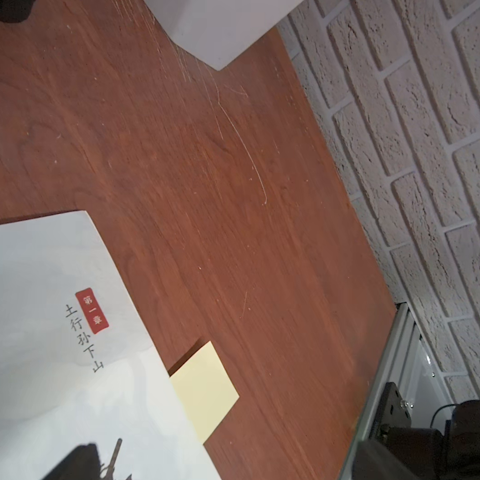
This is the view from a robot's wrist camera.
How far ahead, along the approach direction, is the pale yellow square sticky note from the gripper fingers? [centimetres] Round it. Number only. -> 10
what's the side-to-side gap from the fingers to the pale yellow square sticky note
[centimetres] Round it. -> 2 to the left
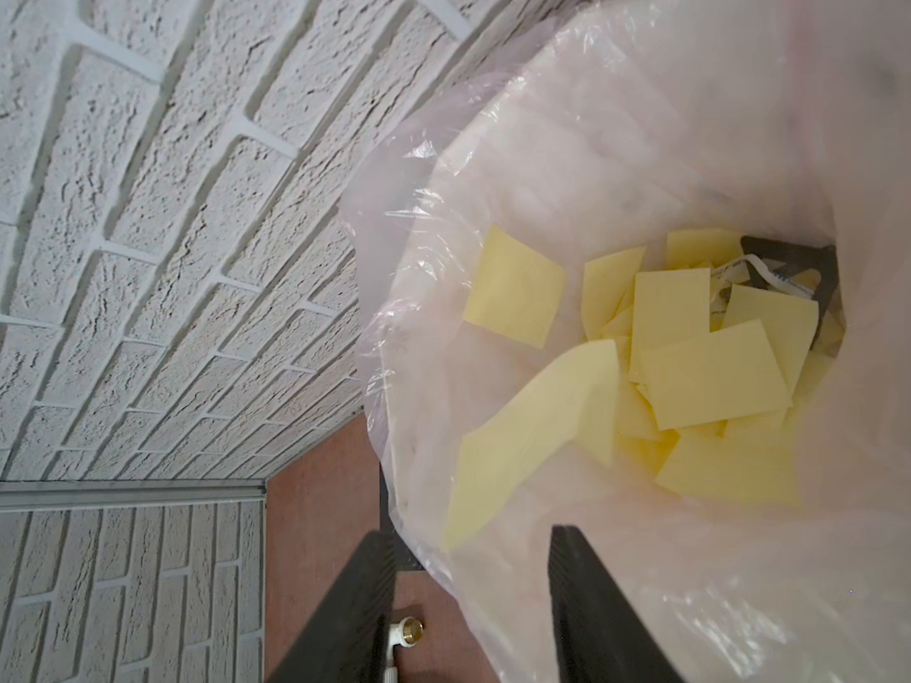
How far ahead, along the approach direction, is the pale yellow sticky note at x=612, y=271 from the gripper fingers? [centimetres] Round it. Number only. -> 23
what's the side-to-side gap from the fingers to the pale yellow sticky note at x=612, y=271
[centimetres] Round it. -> 10 to the right
